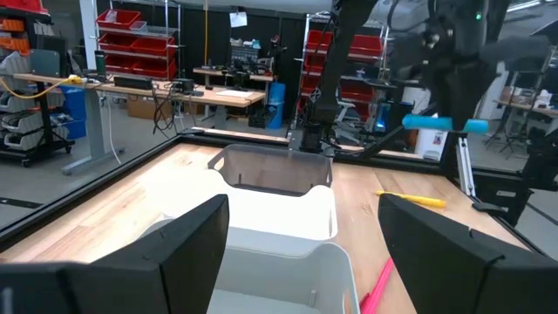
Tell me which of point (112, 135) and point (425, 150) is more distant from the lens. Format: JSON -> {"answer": "point (425, 150)"}
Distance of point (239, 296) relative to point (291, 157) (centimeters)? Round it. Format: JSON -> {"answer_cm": 30}
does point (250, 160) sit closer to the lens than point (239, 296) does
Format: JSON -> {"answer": false}
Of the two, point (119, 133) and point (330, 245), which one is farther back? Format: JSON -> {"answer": "point (119, 133)"}
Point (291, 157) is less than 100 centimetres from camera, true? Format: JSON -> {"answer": true}
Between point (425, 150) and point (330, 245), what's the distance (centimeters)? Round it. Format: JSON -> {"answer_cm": 406}
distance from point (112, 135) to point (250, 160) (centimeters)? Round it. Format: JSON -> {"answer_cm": 339}
